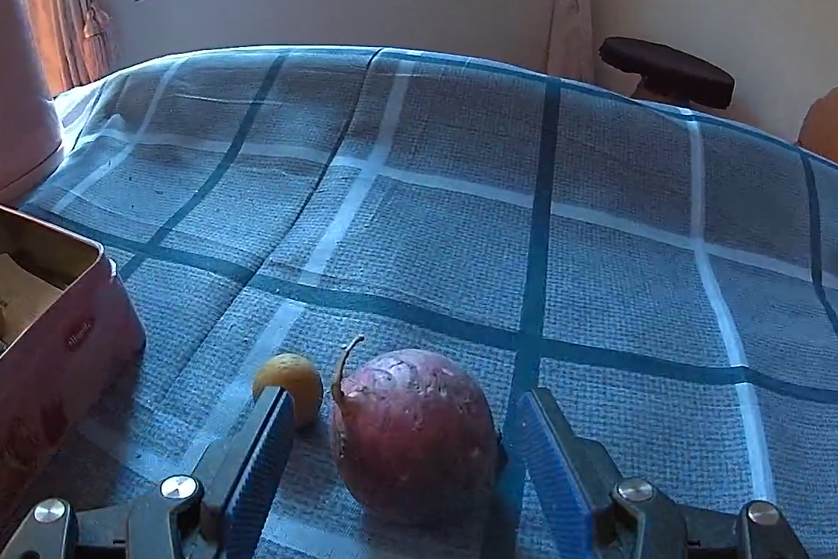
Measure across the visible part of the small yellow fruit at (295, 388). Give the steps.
True size ~ 2.4 cm
Endpoints: (262, 365), (320, 405)
Size in the image = sqrt((320 - 262)**2 + (405 - 365)**2) = 70 px
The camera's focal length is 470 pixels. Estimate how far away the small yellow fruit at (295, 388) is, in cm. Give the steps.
Depth = focal length * true size / size in the image = 470 * 2.4 / 70 = 16.1 cm
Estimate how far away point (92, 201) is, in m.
0.270
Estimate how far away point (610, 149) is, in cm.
26.9
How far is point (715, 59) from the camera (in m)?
1.671
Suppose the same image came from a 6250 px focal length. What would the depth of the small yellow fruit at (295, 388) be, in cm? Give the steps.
Depth = focal length * true size / size in the image = 6250 * 2.4 / 70 = 214.3 cm
